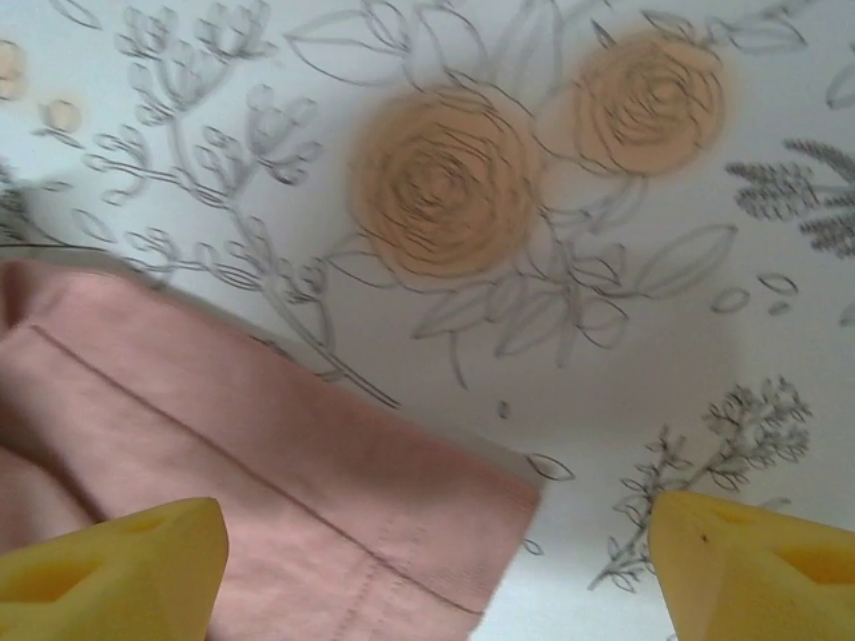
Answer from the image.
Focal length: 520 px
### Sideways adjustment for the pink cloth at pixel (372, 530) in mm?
Approximately 14 millimeters to the left.

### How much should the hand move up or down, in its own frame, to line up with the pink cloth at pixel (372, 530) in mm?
Go 17 millimeters down.

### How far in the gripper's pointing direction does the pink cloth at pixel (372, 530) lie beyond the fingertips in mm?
13 millimeters along the approach axis.

